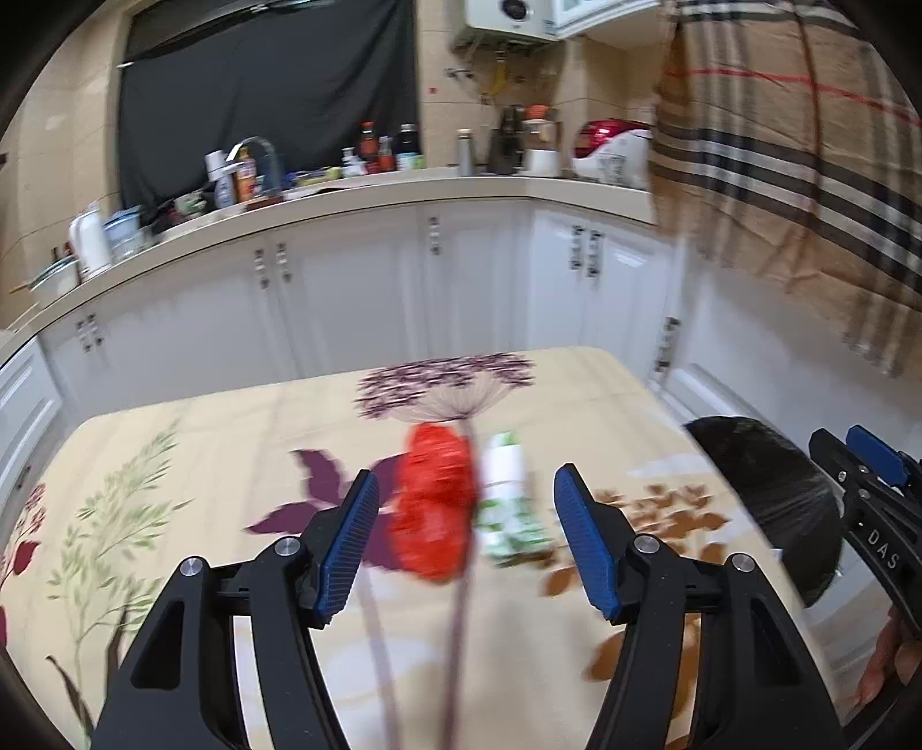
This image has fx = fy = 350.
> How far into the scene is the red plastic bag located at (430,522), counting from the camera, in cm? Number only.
18.1
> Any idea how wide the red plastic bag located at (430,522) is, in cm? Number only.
4.4
